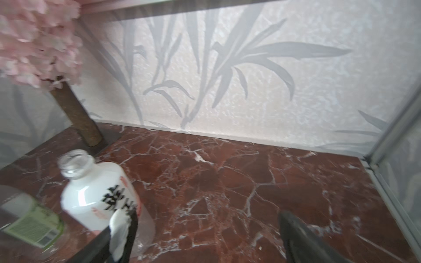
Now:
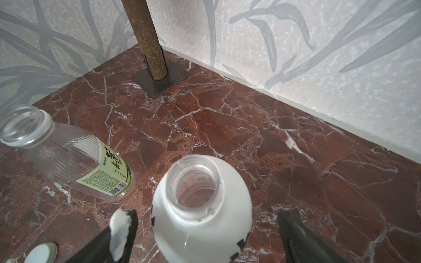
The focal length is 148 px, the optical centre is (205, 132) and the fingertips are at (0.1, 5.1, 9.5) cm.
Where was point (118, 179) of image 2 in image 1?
[48, 226]
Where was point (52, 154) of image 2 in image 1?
out of view
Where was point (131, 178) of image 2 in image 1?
[65, 229]
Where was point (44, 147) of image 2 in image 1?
out of view
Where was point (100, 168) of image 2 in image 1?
[29, 214]
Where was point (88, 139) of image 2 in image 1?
[17, 197]
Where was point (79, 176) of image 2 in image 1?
[7, 225]
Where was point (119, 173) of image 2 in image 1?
[50, 220]
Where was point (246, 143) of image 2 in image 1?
[168, 168]
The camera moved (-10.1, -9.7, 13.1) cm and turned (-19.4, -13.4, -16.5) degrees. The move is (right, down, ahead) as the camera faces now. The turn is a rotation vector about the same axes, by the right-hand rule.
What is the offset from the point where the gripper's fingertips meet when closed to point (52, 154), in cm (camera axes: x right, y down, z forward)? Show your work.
Same point in image 1: out of view, so can't triangulate
Estimated depth ≈ 16.3 cm
Right of the camera = (x - centre x) * depth / focal length = (52 - 205) * 16.3 / 148 = -16.9 cm
Down from the camera = (y - centre y) * depth / focal length = (154 - 132) * 16.3 / 148 = 2.4 cm
Offset = (right, down, depth) - fingertips = (-16.9, 2.4, 16.3) - (0.1, 5.1, 9.5) = (-17.0, -2.7, 6.8) cm
Is that point where the fingertips would close? no
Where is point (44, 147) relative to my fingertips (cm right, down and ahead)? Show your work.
Same point in image 1: out of view, so can't triangulate
Estimated depth ≈ 15.6 cm
Right of the camera ≈ -17.1 cm
Down from the camera ≈ 1.5 cm
Offset = (right, down, depth) - fingertips = (-17.1, 1.5, 15.6) - (0.1, 5.1, 9.5) = (-17.2, -3.6, 6.1) cm
Is that point where the fingertips would close? no
